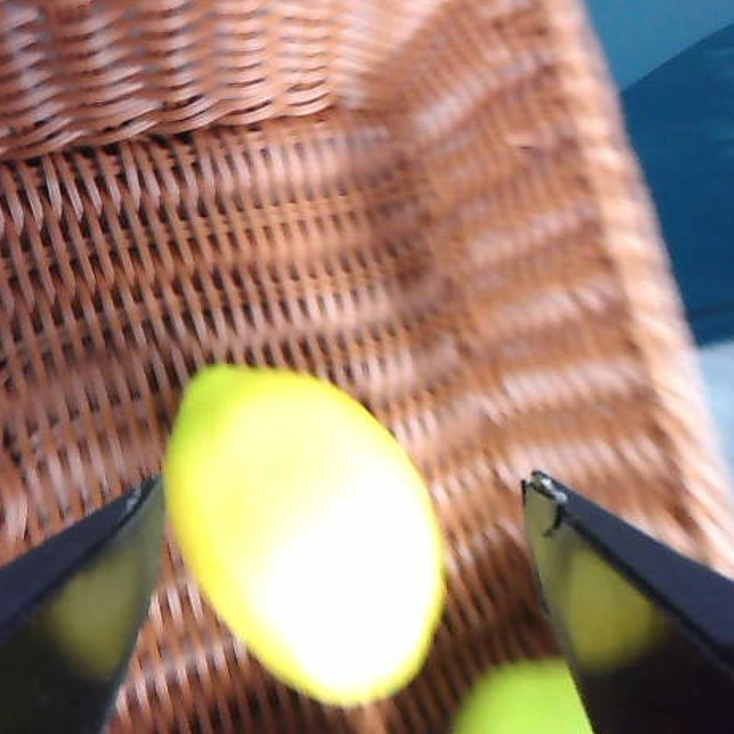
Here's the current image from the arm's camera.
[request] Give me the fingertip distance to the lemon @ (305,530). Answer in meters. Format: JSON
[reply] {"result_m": 0.026}
